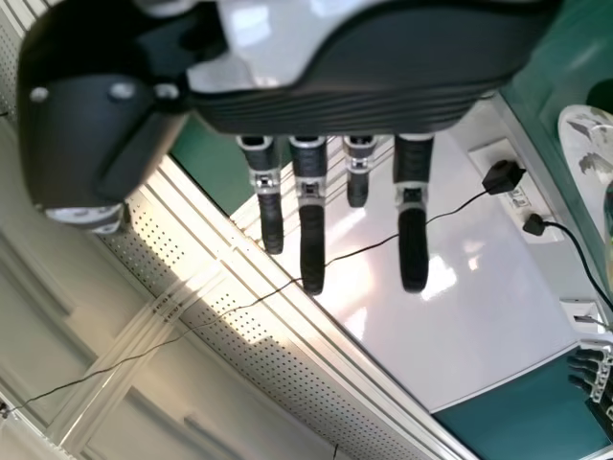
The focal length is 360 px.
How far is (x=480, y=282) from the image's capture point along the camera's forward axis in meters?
0.735

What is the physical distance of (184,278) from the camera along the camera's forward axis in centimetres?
86.8

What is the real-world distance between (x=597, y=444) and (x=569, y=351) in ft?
2.032

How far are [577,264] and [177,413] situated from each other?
3.012 feet

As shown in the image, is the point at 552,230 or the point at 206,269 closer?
the point at 552,230

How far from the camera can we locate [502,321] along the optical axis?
2.515 feet

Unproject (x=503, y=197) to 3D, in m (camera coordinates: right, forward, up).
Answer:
(0.315, 0.601, 0.058)

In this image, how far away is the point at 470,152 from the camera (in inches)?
23.19

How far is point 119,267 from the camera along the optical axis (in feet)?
2.873

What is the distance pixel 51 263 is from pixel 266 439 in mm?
722

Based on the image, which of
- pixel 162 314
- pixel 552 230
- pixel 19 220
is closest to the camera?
pixel 552 230

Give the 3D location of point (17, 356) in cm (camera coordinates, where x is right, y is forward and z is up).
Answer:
(-62.3, 53.4, -25.4)

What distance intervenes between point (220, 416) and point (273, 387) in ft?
0.602

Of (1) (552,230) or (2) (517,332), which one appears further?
(2) (517,332)

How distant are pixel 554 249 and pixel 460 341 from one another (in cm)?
32.7

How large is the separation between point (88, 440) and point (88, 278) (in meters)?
0.395

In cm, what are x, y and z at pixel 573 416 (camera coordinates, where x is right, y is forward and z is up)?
(76.4, 87.4, -57.9)

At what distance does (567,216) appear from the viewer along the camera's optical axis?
0.535m

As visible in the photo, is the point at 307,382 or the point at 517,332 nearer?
the point at 517,332

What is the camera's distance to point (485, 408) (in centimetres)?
90.1

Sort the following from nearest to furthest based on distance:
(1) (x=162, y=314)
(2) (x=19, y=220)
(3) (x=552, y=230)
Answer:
1. (3) (x=552, y=230)
2. (2) (x=19, y=220)
3. (1) (x=162, y=314)

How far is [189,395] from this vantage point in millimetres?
808

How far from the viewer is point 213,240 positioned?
2.625 feet
